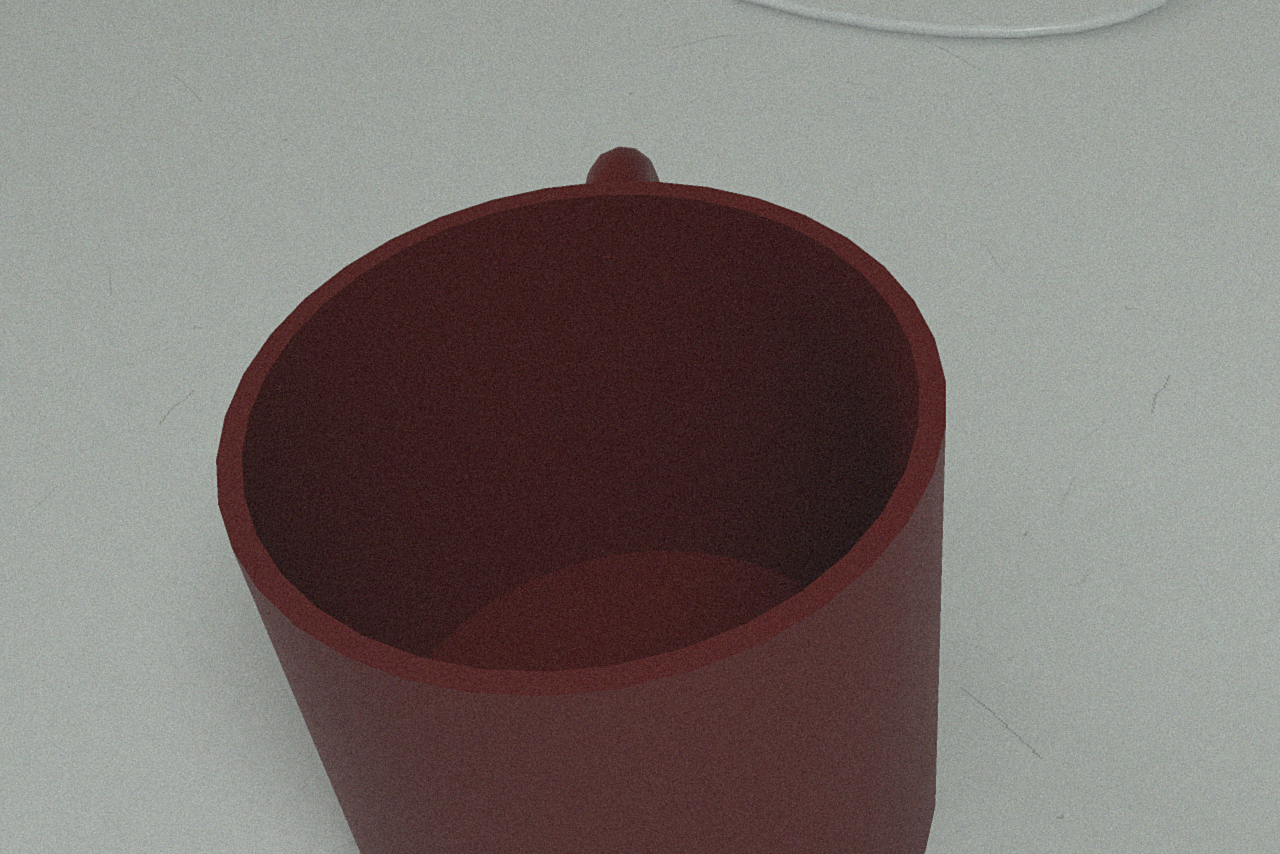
Along the viewing direction, how far away is the point at [219, 751] in cm? About 26 cm.
Which is nearer to us in this shot, the point at [502, 122] or the mug at [605, 519]? The mug at [605, 519].
What's the depth to the point at [926, 578] in cm? About 19 cm.
Judging from the image, how far is the point at [502, 122] from the mug at [605, 519] in cm? About 14 cm.
Give the 3D distance separating the point at [926, 578] and the point at [651, 667]. Give it in cm. About 4 cm.
